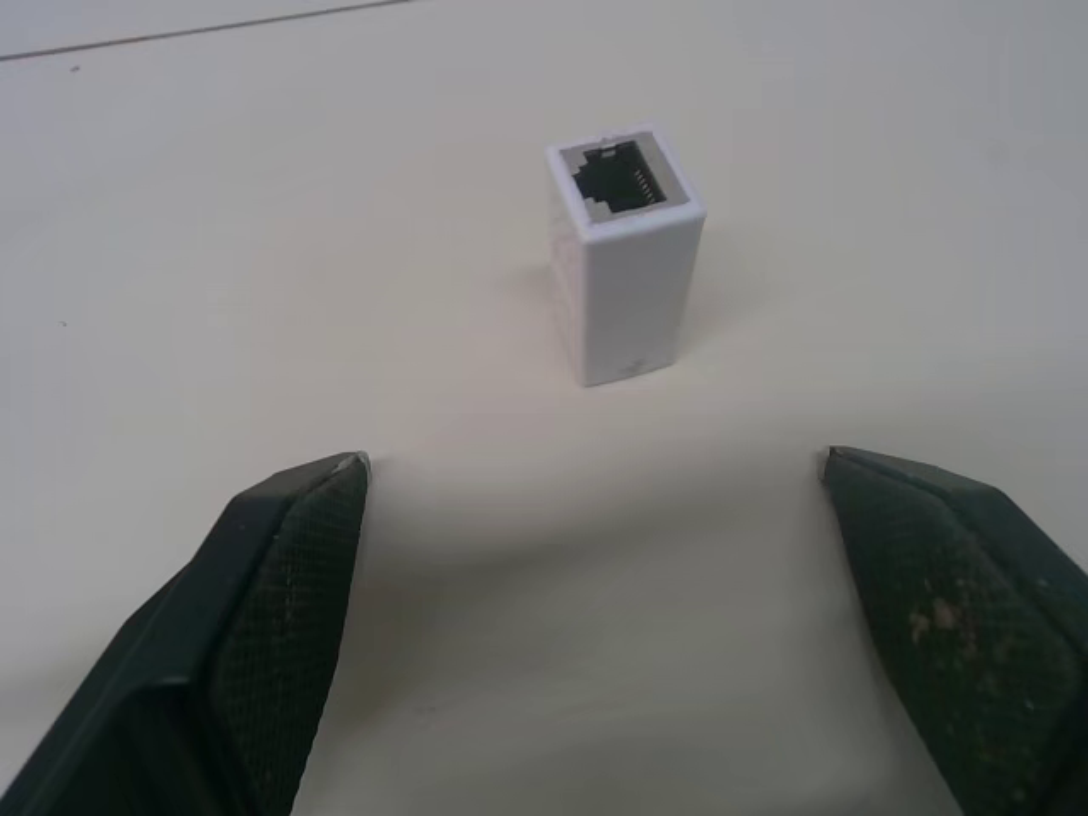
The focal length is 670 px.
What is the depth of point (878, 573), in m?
0.083
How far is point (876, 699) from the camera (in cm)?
8.7
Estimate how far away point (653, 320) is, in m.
0.098
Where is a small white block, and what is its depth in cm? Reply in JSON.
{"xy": [629, 216], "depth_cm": 8.4}
